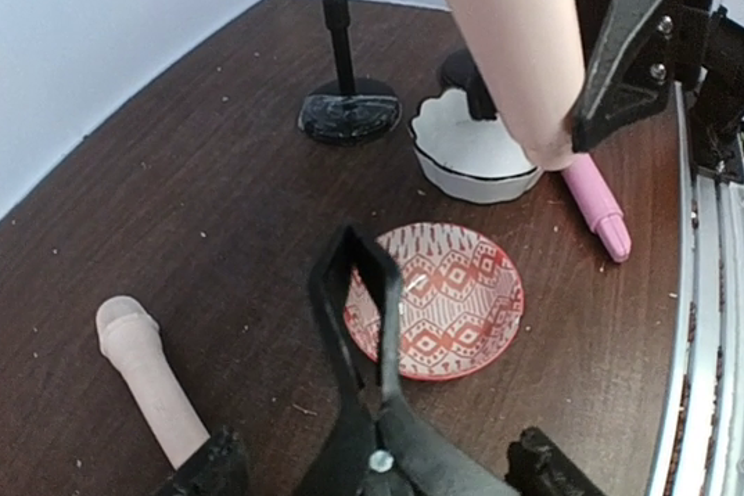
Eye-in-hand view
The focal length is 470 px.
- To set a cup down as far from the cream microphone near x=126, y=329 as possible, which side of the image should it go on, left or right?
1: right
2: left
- 1
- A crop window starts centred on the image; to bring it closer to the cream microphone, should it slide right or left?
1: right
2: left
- 2
